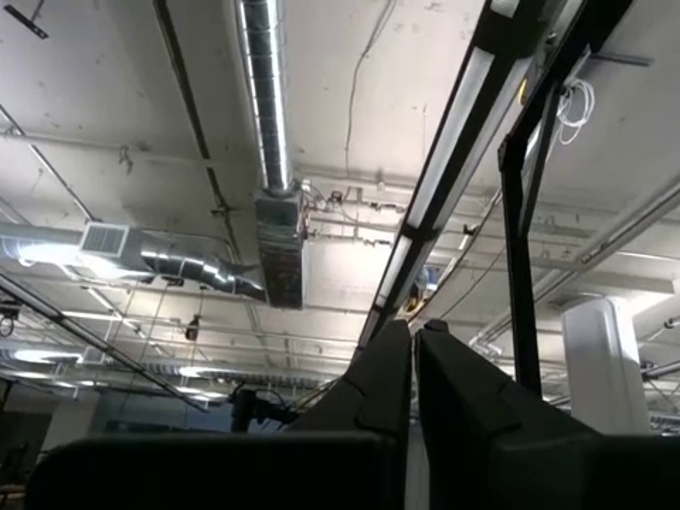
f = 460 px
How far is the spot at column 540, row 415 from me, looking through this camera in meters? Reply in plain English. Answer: 0.06 meters from the camera.
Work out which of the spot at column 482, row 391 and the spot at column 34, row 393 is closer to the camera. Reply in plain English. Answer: The spot at column 482, row 391 is nearer.
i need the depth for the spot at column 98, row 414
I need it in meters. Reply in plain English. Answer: The spot at column 98, row 414 sits about 4.91 meters away.
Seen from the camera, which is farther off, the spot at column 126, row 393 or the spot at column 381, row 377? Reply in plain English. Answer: the spot at column 126, row 393
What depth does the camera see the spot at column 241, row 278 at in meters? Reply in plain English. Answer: Close to 3.21 meters.
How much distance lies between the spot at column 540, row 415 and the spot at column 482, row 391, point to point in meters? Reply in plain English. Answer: About 0.01 meters apart.
